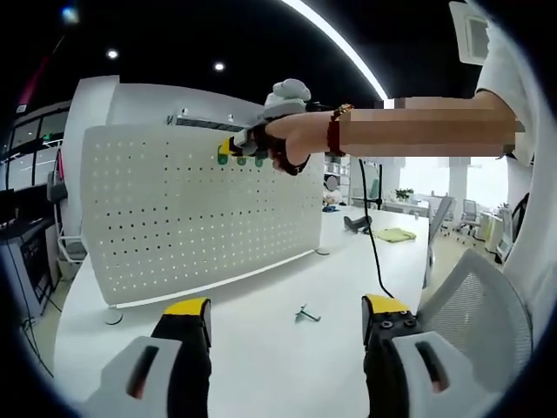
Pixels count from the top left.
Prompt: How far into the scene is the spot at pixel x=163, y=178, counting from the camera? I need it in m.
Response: 0.300 m

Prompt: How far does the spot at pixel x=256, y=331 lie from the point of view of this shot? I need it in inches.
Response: 11.0 in

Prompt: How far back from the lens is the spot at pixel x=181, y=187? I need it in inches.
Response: 13.0 in

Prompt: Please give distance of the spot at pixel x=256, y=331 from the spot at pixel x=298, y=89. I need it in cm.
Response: 41.2 cm

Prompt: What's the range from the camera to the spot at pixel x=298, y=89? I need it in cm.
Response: 23.8 cm

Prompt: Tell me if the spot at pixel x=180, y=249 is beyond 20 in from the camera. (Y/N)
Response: N

